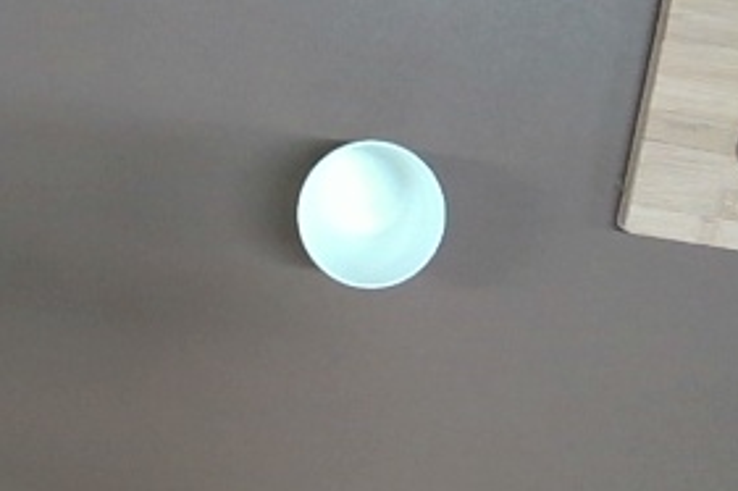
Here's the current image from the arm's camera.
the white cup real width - 79 mm
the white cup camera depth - 589 mm
